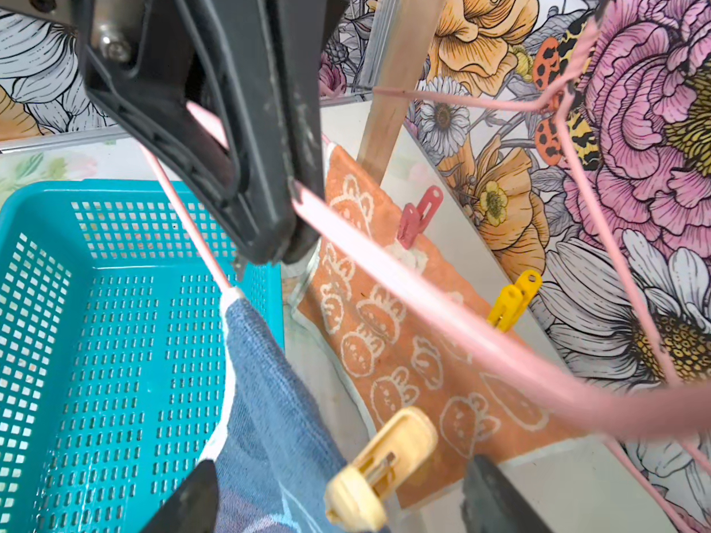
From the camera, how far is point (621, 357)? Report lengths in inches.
~18.7 inches
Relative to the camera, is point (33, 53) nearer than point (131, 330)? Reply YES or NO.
NO
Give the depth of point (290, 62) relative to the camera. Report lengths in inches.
~2.9 inches
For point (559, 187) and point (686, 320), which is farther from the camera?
Point (559, 187)
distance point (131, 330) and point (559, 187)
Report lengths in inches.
~20.9 inches
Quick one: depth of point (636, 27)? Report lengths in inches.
~14.5 inches
